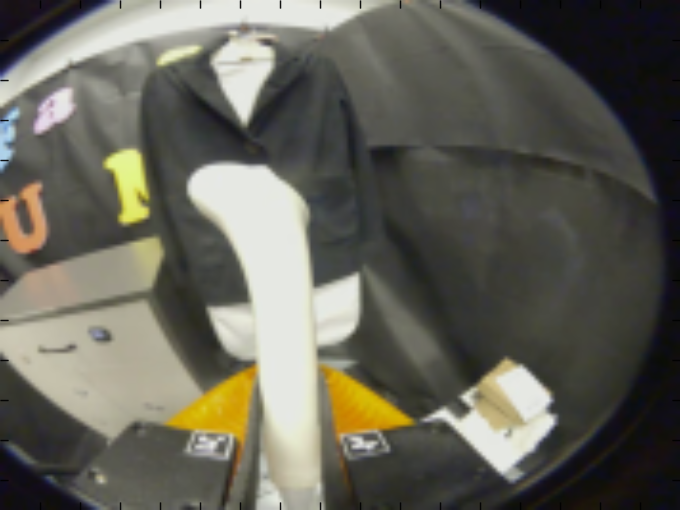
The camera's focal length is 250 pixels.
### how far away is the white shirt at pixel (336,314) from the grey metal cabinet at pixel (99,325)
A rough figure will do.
About 46 cm

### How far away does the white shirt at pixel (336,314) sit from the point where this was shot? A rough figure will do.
About 53 cm

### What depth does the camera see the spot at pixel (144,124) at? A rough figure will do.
About 28 cm

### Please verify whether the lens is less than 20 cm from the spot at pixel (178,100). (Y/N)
N

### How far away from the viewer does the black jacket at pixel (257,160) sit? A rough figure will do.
About 37 cm

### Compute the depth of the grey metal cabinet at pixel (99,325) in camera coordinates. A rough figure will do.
About 23 cm

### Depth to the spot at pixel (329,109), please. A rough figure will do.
About 37 cm

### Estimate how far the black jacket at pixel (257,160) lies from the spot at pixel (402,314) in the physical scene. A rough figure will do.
About 69 cm

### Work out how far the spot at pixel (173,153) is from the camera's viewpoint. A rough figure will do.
About 30 cm

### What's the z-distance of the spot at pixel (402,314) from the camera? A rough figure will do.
About 81 cm

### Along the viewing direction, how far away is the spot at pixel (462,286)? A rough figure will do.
About 62 cm

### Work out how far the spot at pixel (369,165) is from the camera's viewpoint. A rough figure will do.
About 45 cm

